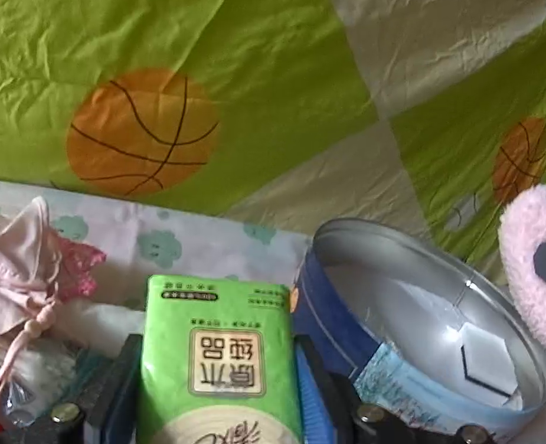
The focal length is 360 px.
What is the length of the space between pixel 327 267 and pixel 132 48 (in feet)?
0.969

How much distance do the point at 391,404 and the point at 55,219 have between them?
0.329 meters

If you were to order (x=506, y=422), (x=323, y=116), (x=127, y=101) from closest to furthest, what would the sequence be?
(x=506, y=422) < (x=127, y=101) < (x=323, y=116)

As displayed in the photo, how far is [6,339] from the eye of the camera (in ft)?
0.417

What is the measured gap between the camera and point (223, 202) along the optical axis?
0.415 metres

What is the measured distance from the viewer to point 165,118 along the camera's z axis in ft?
1.057

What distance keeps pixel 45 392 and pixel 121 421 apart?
0.089 meters

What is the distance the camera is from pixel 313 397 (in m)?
0.090

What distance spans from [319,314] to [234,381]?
14.3 centimetres

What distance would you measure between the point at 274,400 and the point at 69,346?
12.5 cm

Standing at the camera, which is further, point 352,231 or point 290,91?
point 352,231

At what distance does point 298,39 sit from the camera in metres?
0.315

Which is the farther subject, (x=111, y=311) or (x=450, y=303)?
(x=450, y=303)

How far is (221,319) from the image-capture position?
10.9 cm

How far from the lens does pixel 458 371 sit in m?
0.279

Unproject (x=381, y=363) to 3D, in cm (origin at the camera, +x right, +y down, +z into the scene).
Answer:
(6.4, 7.8, 18.8)

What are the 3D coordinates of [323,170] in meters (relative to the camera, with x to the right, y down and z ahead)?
(0.061, -0.061, 0.423)

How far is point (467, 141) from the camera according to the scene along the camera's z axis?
1.504 feet

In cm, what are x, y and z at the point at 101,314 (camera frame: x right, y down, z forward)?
(-9.6, 5.2, 18.2)

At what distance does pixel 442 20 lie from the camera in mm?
343

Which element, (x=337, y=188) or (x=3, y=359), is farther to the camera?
(x=337, y=188)

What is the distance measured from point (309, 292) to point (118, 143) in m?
0.230

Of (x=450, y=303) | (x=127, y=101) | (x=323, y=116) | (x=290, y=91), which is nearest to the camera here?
(x=127, y=101)
